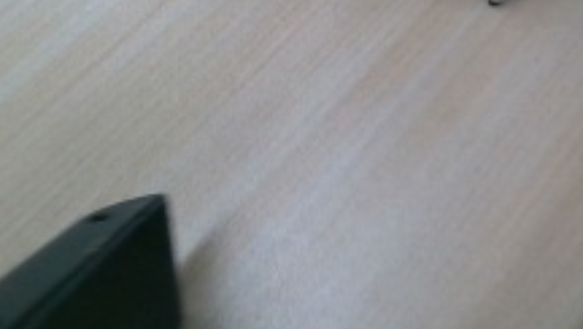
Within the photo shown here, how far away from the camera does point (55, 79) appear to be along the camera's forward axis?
12.7cm

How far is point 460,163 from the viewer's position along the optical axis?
0.351 ft

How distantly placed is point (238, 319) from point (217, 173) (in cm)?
2.8

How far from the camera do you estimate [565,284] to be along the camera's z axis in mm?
94

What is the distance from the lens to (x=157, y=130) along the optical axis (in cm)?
11.9

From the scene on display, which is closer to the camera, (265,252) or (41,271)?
(41,271)

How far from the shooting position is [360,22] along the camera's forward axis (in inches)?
4.87

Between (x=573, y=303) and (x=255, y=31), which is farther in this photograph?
(x=255, y=31)

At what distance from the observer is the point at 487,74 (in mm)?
114

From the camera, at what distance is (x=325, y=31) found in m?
0.12

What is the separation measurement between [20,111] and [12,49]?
0.02m

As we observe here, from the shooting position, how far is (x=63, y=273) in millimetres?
68

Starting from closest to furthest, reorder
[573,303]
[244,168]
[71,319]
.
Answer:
1. [71,319]
2. [573,303]
3. [244,168]

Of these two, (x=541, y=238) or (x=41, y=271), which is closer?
(x=41, y=271)

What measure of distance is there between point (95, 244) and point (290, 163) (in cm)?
4.5

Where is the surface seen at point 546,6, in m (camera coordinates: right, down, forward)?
(0.055, -0.034, 0.119)

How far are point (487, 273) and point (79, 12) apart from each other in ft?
0.33

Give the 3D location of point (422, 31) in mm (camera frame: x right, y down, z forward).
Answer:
(28, -28, 121)

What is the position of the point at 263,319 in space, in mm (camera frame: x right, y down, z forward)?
(-4, 26, 100)

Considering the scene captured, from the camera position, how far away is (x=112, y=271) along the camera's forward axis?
7.4 cm

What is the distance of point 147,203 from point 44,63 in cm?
6.0

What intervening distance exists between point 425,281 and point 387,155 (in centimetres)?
2.5

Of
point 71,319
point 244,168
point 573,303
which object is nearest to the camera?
point 71,319
